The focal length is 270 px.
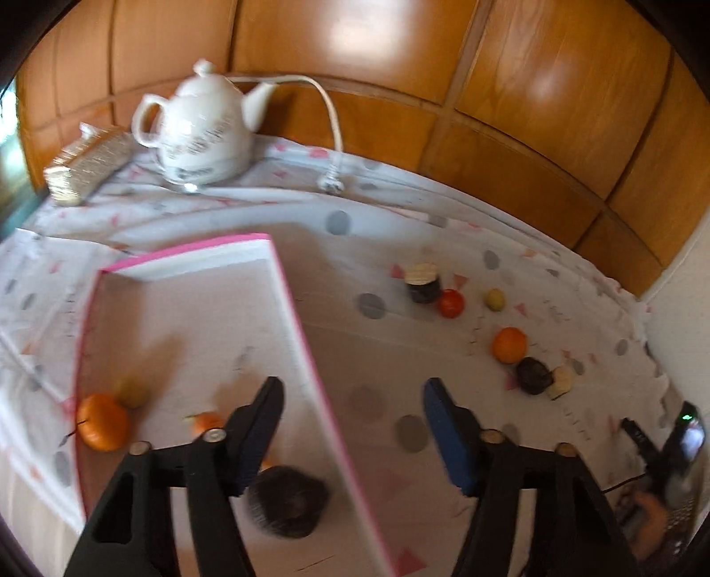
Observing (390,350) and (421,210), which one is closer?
(390,350)

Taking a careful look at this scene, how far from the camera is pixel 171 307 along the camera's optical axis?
8.07 inches

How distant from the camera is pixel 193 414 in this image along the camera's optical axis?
0.523 feet

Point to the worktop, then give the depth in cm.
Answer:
(355, 275), 27.4 cm

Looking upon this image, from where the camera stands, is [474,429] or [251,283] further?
[251,283]

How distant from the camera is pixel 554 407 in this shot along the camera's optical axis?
233mm

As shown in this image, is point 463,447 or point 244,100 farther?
point 244,100

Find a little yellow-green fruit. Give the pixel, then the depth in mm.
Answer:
(494, 300), 293 mm

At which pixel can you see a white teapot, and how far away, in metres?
(204, 129), 0.261 metres

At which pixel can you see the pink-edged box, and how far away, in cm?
(251, 326), 21.4 cm

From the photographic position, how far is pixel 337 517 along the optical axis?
0.139 meters

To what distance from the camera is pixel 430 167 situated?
0.413 metres

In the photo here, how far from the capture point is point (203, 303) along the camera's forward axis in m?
0.215

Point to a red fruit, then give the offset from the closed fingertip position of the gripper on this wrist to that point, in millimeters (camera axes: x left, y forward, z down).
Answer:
(451, 303), offset (-99, 131, -40)

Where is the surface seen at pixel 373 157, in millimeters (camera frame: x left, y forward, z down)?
(-35, 418, -261)

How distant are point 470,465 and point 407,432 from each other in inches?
5.33

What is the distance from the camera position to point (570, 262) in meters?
0.431

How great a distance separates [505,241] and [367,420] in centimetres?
32.4

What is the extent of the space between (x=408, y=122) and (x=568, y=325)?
411mm

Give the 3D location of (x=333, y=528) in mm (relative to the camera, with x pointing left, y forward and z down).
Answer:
(12, 134, 142)

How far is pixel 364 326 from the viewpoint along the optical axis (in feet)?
0.787

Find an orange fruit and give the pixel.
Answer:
(103, 422)

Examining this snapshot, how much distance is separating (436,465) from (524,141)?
0.484 meters
